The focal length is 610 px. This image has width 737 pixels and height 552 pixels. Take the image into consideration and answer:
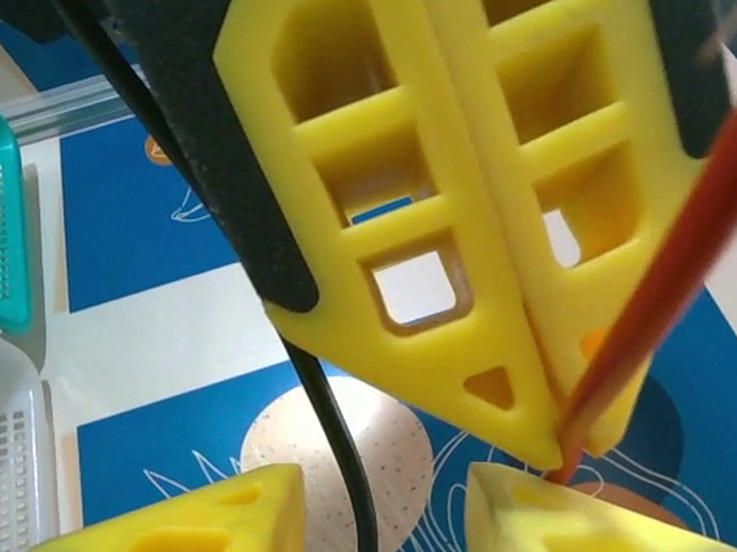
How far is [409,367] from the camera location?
0.06 metres

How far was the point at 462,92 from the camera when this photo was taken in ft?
0.17

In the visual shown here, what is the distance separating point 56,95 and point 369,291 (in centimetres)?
81.1

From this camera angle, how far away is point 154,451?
0.56m

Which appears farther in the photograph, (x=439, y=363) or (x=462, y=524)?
(x=462, y=524)

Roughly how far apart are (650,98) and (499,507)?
0.05 meters

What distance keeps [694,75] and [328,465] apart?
1.722 ft

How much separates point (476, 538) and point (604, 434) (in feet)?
0.10

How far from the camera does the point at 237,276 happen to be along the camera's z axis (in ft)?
2.10

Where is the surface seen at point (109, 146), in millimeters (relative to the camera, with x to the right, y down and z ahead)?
(-314, -157, 742)

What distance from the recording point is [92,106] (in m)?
0.74

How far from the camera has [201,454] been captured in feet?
1.83

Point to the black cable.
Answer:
(339, 447)

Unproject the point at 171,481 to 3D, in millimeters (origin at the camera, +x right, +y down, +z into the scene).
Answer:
(-176, 184, 548)

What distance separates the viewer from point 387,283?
2.025ft

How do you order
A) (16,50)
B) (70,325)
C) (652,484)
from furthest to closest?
1. (16,50)
2. (70,325)
3. (652,484)

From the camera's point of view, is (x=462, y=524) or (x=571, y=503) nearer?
(x=571, y=503)

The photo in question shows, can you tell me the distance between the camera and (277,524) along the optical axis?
0.07 m
